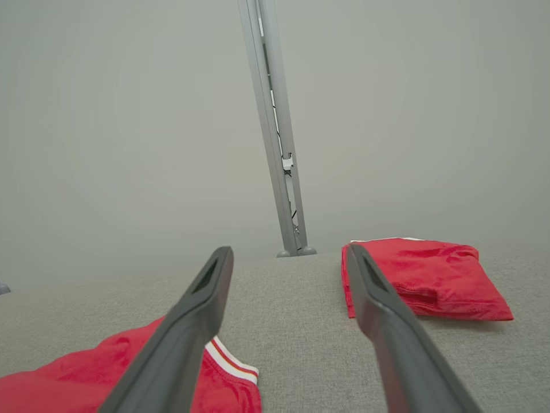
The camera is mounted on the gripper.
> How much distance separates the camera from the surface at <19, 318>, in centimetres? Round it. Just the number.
43
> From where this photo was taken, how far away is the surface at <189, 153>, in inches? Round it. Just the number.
29
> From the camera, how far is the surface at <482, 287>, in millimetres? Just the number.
252
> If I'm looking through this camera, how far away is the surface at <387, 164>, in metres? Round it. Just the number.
0.69
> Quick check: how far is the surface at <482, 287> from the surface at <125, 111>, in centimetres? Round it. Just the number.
79
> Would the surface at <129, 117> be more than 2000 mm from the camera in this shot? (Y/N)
N
